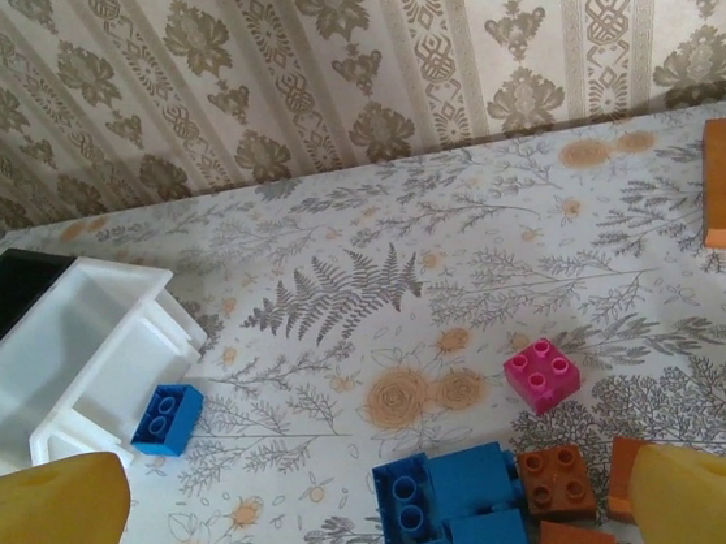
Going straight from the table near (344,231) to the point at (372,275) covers 2.8 inches.
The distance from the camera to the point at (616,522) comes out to 9.6 inches.
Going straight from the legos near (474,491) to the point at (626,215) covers 9.5 inches.
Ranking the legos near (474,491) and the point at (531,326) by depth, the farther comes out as the point at (531,326).
